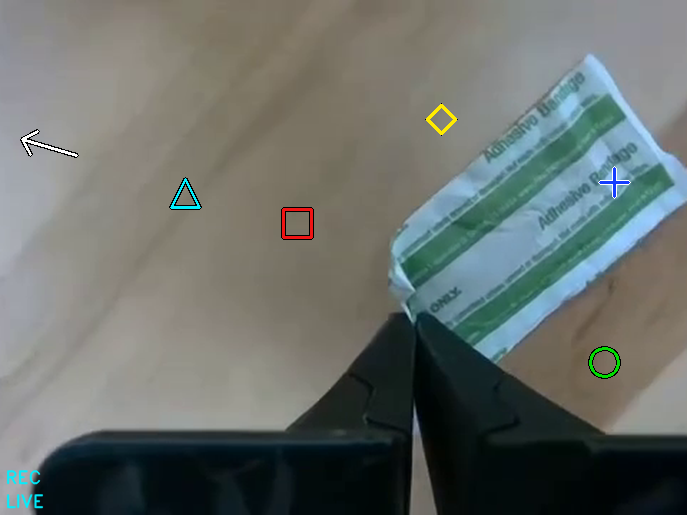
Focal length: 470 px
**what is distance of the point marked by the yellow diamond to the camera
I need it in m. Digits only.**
0.081

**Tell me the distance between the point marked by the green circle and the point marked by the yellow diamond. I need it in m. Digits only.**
0.058

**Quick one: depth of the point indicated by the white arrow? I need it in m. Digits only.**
0.084

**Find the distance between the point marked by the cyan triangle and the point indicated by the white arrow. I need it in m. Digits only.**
0.030

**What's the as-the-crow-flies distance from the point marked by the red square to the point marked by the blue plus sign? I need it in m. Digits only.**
0.060

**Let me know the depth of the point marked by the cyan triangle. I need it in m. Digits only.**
0.085

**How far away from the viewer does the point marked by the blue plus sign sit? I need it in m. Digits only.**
0.084

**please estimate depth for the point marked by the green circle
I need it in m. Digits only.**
0.090

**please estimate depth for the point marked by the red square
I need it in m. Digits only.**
0.086

